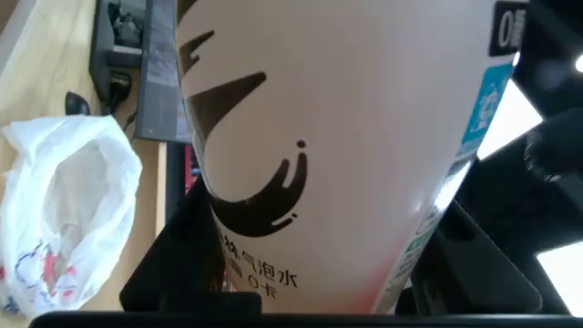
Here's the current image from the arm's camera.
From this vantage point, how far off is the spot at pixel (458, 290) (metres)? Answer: approx. 0.068 metres
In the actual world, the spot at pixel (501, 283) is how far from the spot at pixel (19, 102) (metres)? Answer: approx. 0.531 metres
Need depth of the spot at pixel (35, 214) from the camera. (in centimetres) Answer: approx. 34.9 centimetres
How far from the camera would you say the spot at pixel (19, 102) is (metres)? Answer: approx. 0.389 metres
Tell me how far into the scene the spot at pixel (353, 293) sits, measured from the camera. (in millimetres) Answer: approx. 71 millimetres
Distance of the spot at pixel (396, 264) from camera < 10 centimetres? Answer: yes
